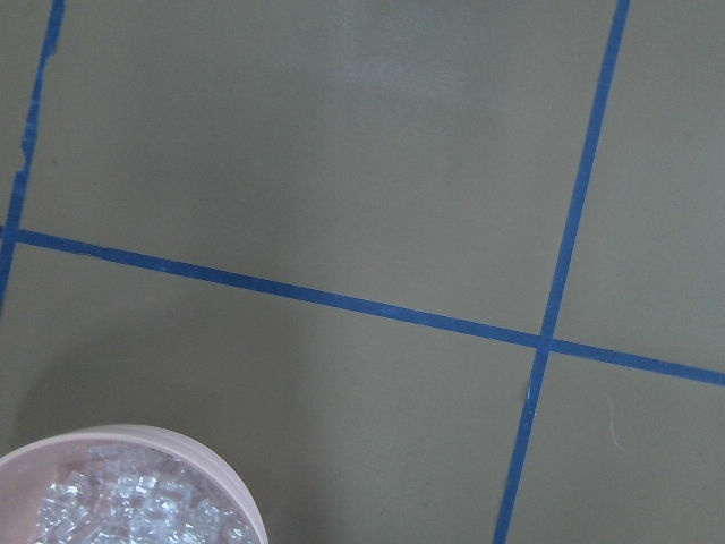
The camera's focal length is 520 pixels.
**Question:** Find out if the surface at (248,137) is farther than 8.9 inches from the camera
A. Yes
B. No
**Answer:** A

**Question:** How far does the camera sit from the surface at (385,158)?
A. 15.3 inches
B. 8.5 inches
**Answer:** A

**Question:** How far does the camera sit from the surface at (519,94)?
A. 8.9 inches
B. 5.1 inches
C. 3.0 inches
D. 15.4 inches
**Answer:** D

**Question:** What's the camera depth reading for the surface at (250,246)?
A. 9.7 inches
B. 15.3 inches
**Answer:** B

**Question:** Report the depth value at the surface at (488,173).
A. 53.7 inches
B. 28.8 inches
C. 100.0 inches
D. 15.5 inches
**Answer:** D

